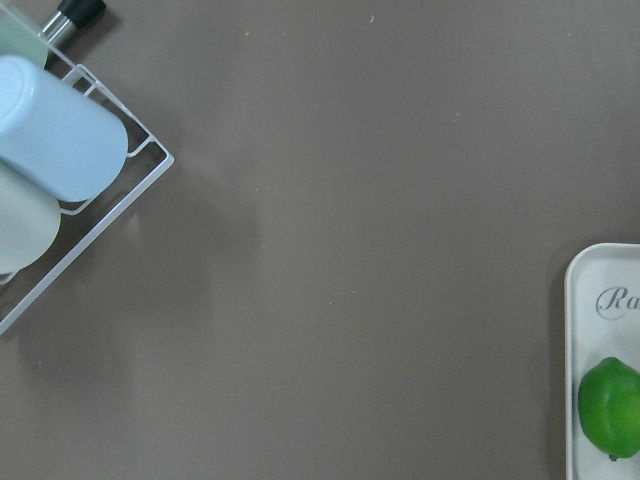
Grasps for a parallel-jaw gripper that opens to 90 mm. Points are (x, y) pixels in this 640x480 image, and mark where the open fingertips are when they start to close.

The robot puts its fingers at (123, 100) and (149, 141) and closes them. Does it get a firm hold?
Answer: No

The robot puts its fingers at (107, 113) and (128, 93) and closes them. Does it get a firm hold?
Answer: Yes

